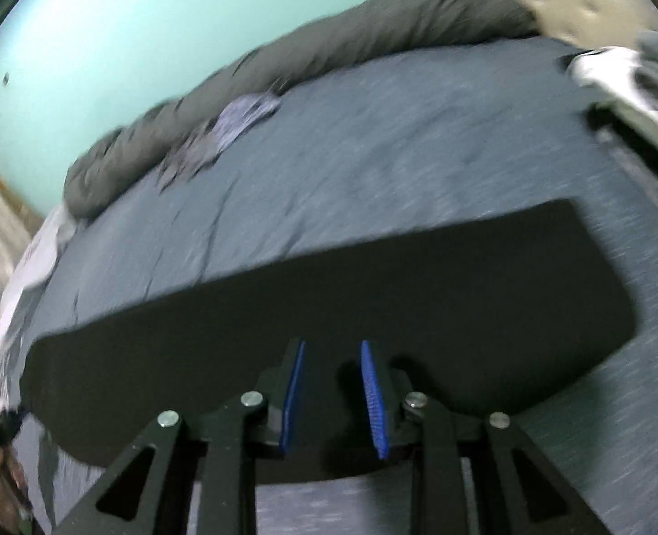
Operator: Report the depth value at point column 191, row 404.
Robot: 17.3 cm
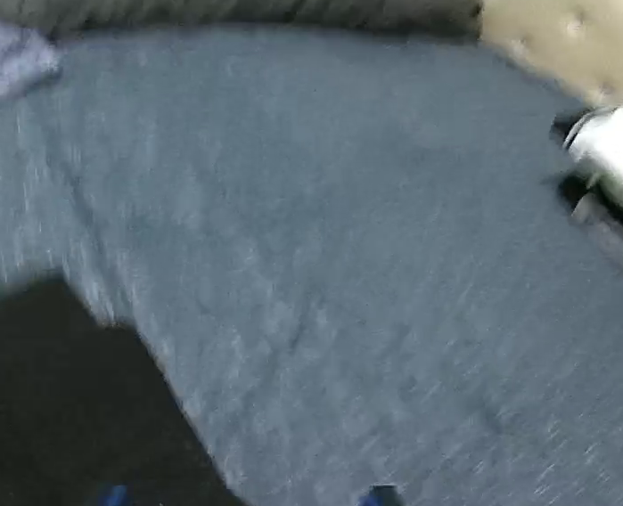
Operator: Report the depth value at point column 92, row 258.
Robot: 34.0 cm
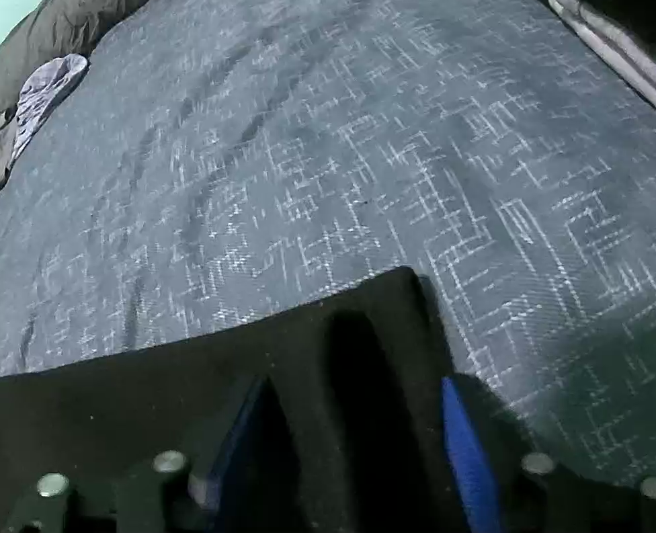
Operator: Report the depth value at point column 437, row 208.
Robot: 14.0 cm
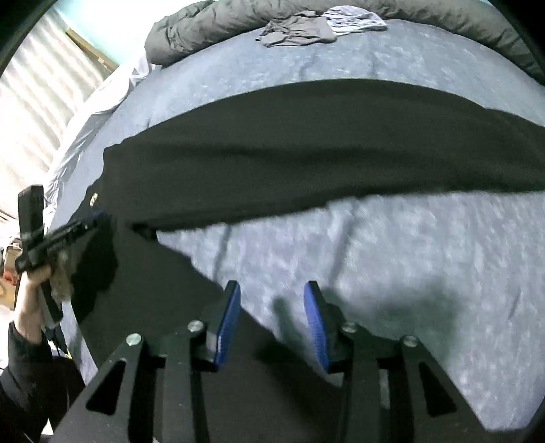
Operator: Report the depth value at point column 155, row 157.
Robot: 26.1 cm
